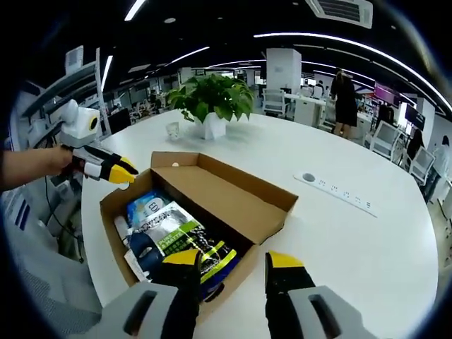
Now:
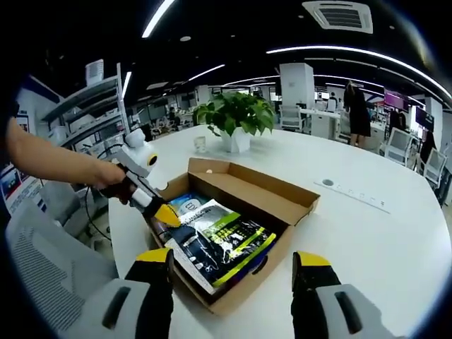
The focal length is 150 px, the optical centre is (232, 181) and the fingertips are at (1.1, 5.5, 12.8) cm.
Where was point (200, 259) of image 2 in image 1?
[153, 274]
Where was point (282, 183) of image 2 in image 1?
[256, 181]
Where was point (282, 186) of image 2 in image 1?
[255, 185]
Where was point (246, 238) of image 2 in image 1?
[203, 253]
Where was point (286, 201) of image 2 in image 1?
[259, 202]
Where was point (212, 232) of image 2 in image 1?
[167, 244]
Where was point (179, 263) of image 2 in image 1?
[137, 277]
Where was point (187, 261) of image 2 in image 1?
[142, 276]
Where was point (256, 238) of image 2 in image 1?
[215, 254]
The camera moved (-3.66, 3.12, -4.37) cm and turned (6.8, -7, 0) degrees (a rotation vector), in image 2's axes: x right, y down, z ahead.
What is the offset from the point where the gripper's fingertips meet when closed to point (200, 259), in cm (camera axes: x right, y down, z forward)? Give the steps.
In image 1: (153, 274)
Lens distortion: too large to triangulate
Depth ≈ 18.6 cm
Right of the camera ≈ -4.5 cm
Down from the camera ≈ 10.9 cm
Offset = (right, down, depth) - fingertips = (-4.5, 10.9, 18.6) - (1.1, 5.5, 12.8) = (-5.6, 5.4, 5.8) cm
Would the fingertips close on that exact spot? no
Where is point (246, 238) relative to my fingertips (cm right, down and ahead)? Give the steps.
In image 1: (203, 253)
Lens distortion: too large to triangulate
Depth ≈ 21.3 cm
Right of the camera ≈ 2.2 cm
Down from the camera ≈ 8.5 cm
Offset = (right, down, depth) - fingertips = (2.2, 8.5, 21.3) - (1.1, 5.5, 12.8) = (1.1, 3.0, 8.5) cm
Would the fingertips close on that exact spot? no
